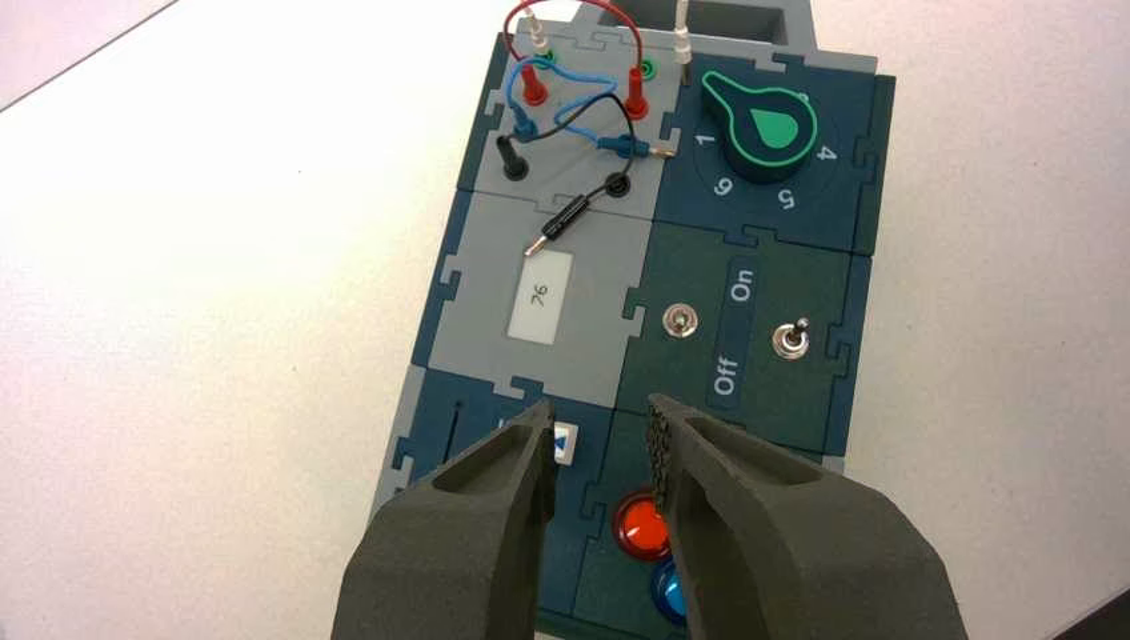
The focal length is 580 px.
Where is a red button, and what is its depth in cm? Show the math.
Position in the image: (637, 523)
Opposite edges: (625, 497), (653, 561)
Span in the image = √((653 - 625)² + (561 - 497)²) = 70 px
Actual span ≈ 3.0 cm
Depth = focal length · actual span / span in the image = 580 · 3.0 / 70 = 24.9 cm
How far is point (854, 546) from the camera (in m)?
0.072
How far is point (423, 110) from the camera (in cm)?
42.0
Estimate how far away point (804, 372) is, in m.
0.278
